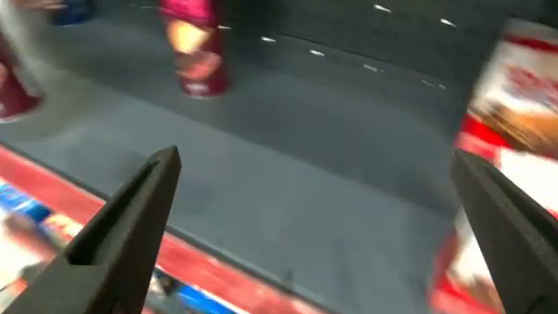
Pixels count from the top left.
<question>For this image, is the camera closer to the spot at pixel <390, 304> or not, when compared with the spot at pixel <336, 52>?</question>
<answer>yes</answer>
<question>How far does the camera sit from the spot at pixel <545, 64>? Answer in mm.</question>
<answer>333 mm</answer>
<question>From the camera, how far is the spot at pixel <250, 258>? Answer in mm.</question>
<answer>306 mm</answer>
